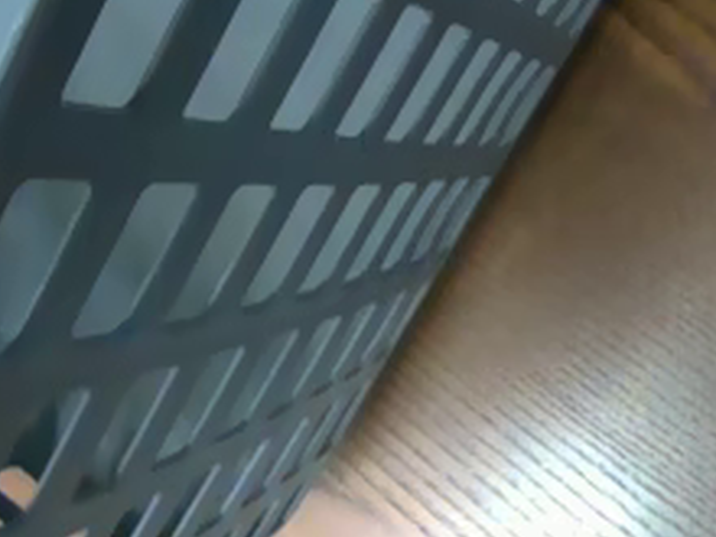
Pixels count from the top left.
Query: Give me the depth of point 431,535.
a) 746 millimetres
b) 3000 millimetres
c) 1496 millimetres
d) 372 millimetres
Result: d) 372 millimetres
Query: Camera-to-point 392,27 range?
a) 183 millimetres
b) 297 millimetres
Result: a) 183 millimetres
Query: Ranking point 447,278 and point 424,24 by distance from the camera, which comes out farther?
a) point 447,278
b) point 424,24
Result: a) point 447,278
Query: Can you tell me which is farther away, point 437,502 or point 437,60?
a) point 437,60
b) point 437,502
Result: b) point 437,502
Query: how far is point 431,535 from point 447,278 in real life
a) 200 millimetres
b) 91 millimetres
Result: b) 91 millimetres
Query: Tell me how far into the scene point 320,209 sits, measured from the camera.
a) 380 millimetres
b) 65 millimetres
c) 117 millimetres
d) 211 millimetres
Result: d) 211 millimetres
